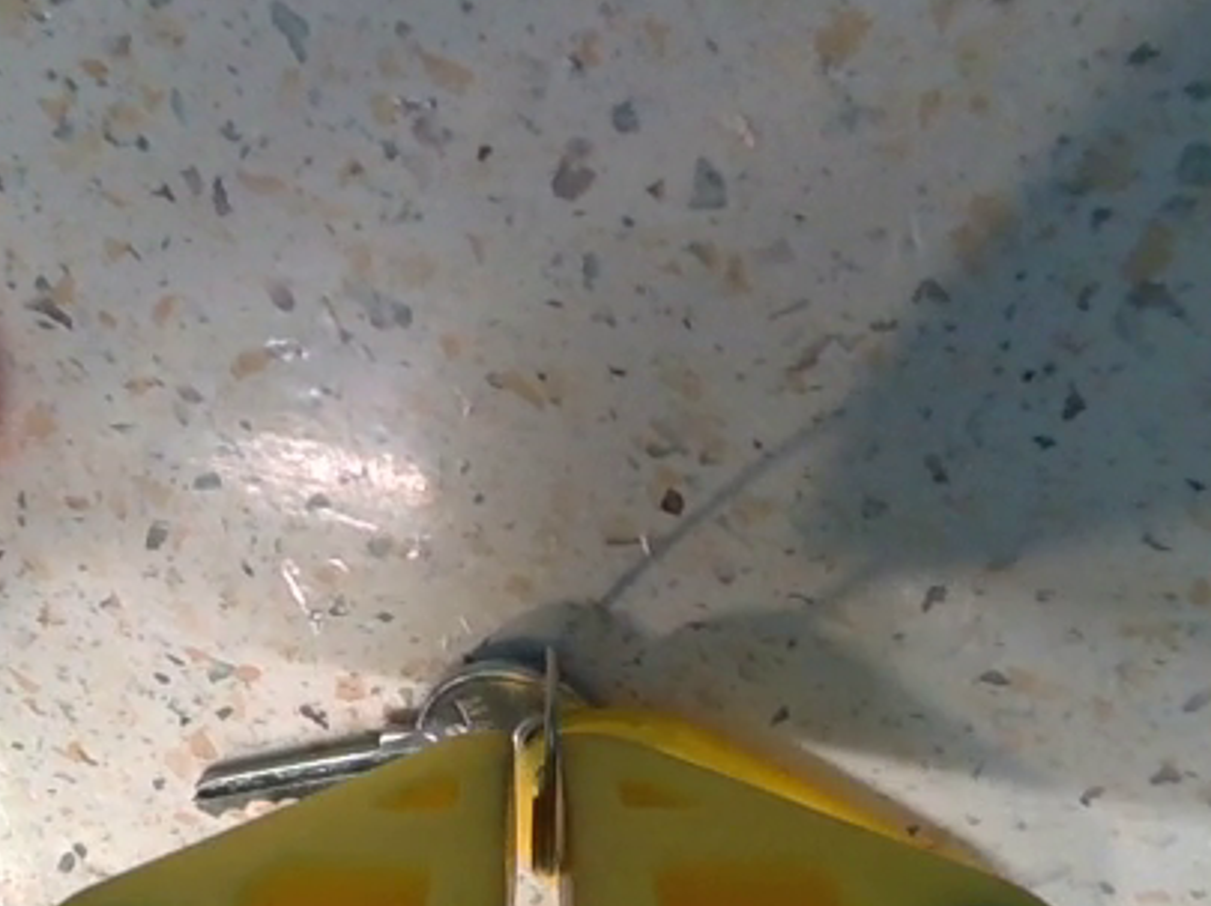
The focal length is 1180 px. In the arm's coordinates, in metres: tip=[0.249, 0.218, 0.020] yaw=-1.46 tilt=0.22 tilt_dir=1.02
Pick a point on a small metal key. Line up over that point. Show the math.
Small metal key: pixel (491, 692)
Spot straight below the gripper: (556, 716)
Error right in the image ≈ -0.006 m
Error up in the image ≈ 0.002 m
Image right, in the arm's axes = (cos(yaw), sin(yaw)) = (cos(-1.46), sin(-1.46)) = (0.111, -0.994)
Image up, in the arm's axes = (-sin(yaw), cos(yaw)) = (0.994, 0.111)
Move = error right · image right + error up · image up = -0.006 · (0.111, -0.994) + 0.002 · (0.994, 0.111) = (0.001, 0.006) m
New position = tip + move = (0.249, 0.218) + (0.001, 0.006) = (0.250, 0.224) m
Length of the move = √(0.001² + 0.006²) = 0.006 m
Lined up already (within 0.02 m)? 0.006 < 0.02, so yes
